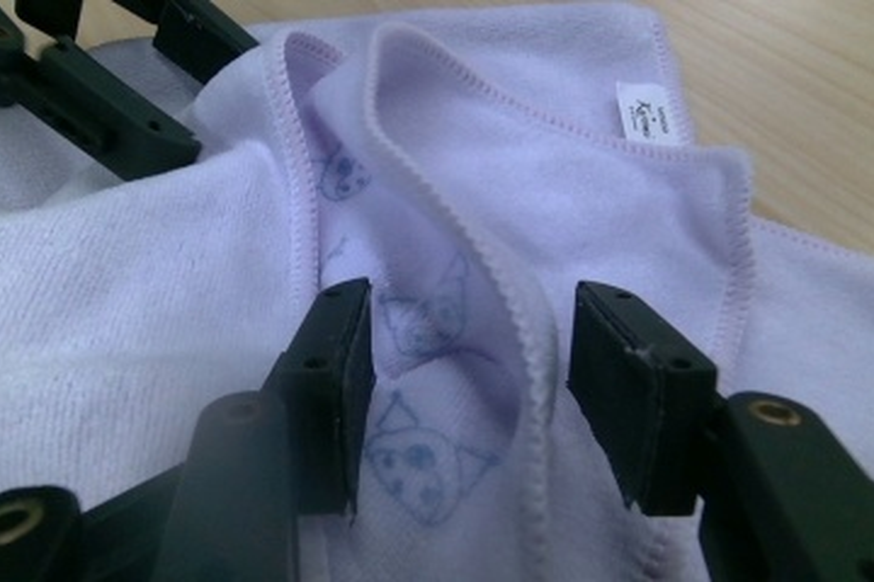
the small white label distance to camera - 0.17 metres
